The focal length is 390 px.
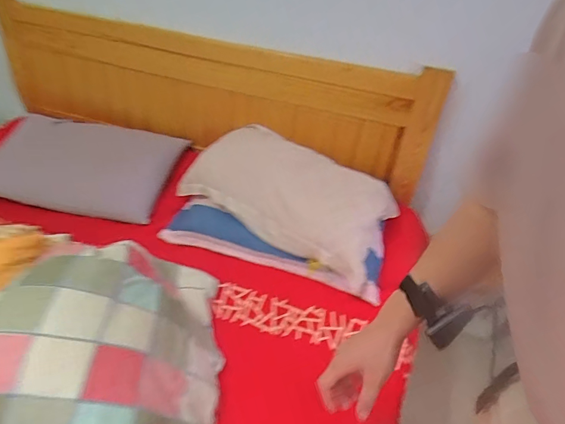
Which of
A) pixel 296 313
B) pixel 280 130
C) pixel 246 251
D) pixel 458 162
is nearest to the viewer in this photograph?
pixel 296 313

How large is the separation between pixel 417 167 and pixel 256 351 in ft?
2.846

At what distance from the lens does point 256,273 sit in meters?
1.224

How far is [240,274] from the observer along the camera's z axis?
1.217 metres

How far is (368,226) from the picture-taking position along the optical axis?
46.14 inches

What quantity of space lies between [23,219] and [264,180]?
0.844 m

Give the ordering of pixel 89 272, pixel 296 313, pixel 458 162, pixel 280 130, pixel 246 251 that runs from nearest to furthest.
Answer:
pixel 89 272
pixel 296 313
pixel 246 251
pixel 458 162
pixel 280 130

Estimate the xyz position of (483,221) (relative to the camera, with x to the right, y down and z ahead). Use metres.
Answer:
(0.267, 0.012, 0.510)

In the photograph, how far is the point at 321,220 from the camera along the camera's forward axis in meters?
1.150

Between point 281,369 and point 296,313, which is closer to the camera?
point 281,369

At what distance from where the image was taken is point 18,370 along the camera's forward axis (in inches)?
27.04

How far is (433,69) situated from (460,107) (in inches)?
6.93

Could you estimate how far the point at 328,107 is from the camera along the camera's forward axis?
4.496ft

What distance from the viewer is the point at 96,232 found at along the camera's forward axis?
1323 millimetres

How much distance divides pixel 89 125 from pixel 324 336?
118.2 cm

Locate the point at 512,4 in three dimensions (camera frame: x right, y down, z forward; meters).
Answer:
(0.655, -0.590, 1.095)

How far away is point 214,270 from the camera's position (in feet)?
3.982

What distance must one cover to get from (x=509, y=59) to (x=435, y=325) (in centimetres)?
111.9

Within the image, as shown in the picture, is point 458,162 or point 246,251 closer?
point 246,251

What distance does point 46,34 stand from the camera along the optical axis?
1482 millimetres

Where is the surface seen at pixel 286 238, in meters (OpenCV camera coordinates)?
(0.013, 0.081, 1.182)

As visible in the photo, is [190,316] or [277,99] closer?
[190,316]

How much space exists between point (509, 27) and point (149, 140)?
130.8 cm
